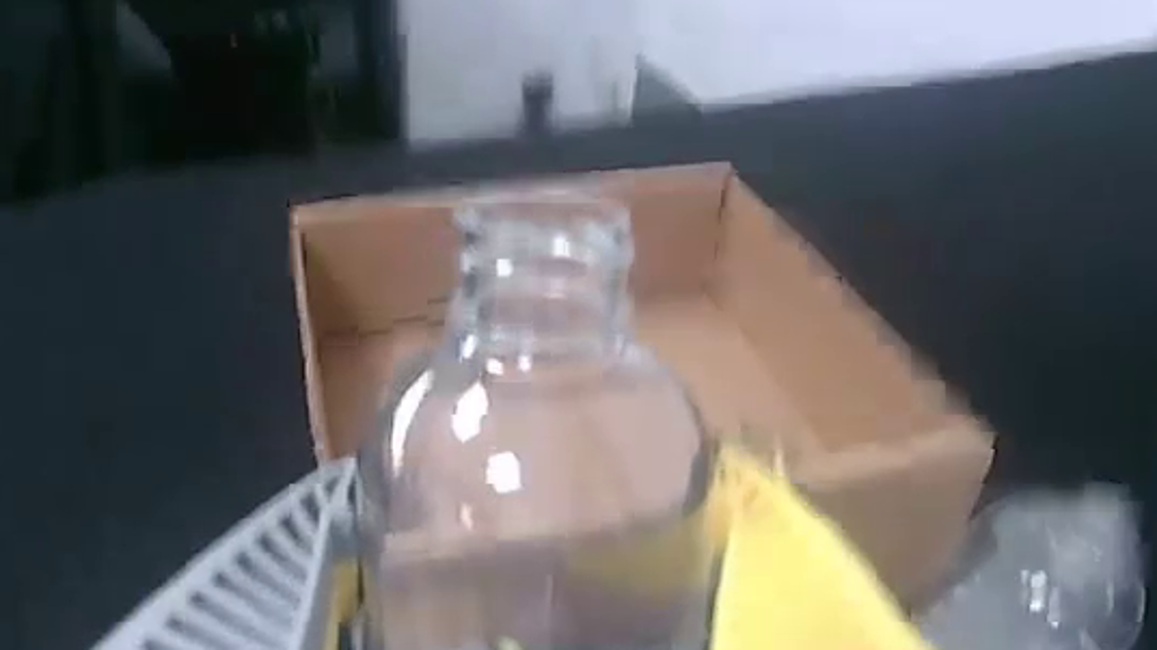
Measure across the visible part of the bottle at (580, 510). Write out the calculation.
Physical size ≈ 4.0 cm
Edges: (359, 510), (704, 510)
Size in pixels = 704 - 359 = 345 px
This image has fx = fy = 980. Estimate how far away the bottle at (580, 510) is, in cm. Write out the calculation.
Depth = focal length * physical size / size in pixels = 980 * 4.0 / 345 = 11.4 cm
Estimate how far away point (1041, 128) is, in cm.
48.9
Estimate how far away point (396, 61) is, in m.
1.684
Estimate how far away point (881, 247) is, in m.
0.404
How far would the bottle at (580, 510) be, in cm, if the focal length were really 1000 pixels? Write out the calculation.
Depth = focal length * physical size / size in pixels = 1000 * 4.0 / 345 = 11.6 cm
